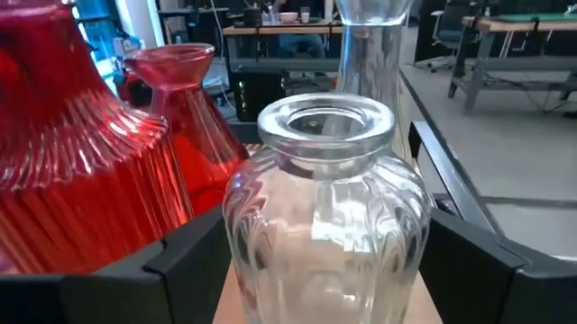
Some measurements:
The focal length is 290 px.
in-plane offset from the gripper's centerline to the red vase at (171, 67): left by 3 inches and up by 2 inches
remaining gripper advance to the red vase at (171, 67): 2 inches
